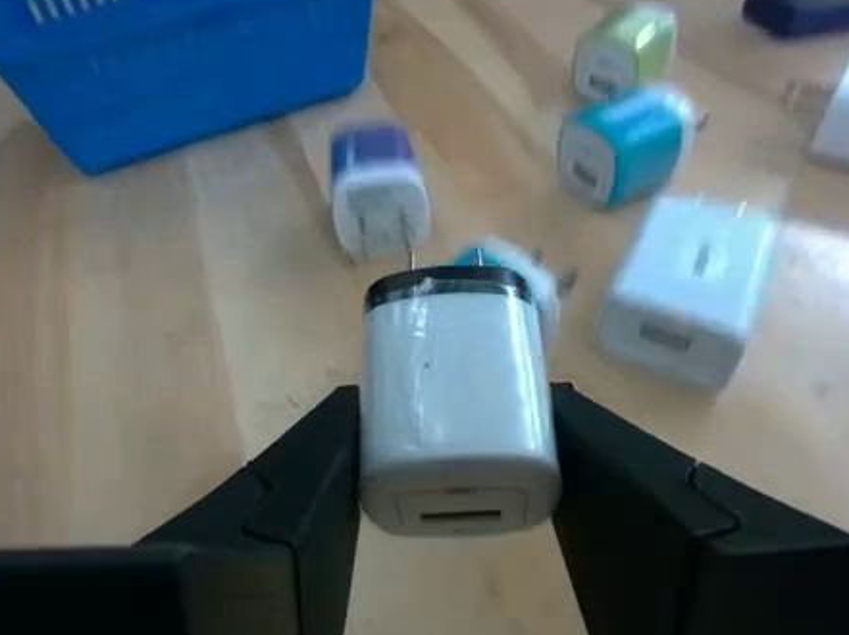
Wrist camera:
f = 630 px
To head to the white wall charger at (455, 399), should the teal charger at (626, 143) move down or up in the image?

Down.

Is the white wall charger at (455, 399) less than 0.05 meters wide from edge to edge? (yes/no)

Yes.

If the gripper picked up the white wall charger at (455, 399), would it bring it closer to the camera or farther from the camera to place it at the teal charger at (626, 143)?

Farther.

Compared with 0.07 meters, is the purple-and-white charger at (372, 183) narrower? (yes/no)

Yes.

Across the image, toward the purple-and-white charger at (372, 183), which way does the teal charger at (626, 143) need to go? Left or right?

Left.

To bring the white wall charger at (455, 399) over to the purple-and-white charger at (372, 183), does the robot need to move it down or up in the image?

Up.

